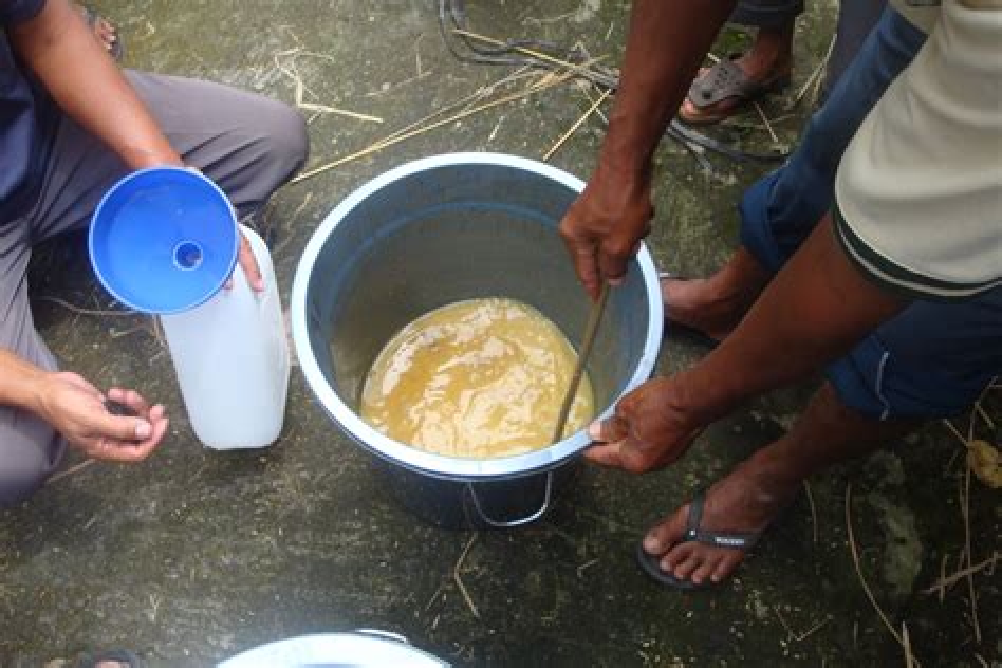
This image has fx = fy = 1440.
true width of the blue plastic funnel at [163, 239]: 0.17 m
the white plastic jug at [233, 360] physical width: 0.14 m
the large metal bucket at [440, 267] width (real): 0.44 m
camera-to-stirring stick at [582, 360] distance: 1.70 m
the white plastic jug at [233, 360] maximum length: 0.28 m
